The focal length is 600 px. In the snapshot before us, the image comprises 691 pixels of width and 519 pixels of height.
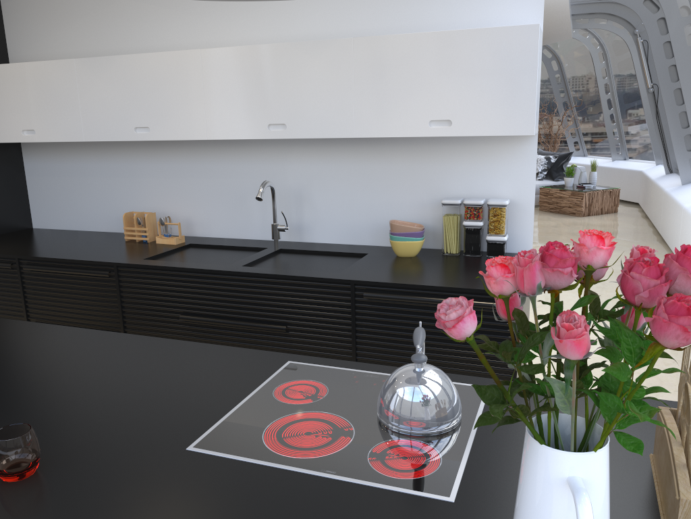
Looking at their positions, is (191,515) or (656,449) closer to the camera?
(191,515)

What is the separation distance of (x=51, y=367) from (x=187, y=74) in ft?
7.03

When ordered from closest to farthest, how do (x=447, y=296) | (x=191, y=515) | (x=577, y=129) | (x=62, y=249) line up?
(x=191, y=515), (x=447, y=296), (x=62, y=249), (x=577, y=129)

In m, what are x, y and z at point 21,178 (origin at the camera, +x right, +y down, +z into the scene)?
(-2.46, -0.62, 4.56)

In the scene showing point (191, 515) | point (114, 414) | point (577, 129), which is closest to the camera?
point (191, 515)

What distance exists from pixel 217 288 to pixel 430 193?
4.38 feet

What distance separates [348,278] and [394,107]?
3.09 feet

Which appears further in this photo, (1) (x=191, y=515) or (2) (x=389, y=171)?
(2) (x=389, y=171)

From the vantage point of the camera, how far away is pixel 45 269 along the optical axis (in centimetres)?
360

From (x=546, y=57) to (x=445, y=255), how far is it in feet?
36.0

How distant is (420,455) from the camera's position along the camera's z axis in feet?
4.52

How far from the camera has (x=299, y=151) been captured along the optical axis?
12.3ft

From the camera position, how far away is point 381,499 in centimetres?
122

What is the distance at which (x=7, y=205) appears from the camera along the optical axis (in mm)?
4451

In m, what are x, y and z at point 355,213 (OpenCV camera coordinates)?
(0.06, -0.28, 3.71)

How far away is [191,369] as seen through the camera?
1.89m

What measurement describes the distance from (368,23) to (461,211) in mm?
1198

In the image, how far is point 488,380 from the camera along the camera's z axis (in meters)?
1.76

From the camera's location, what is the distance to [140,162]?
13.7 ft

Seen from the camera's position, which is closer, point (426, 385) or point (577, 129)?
point (426, 385)

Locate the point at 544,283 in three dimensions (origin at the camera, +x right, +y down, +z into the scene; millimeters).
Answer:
(271, 33, 814)

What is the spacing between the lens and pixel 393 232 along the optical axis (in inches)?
131

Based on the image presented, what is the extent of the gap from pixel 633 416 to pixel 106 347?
1.78 meters
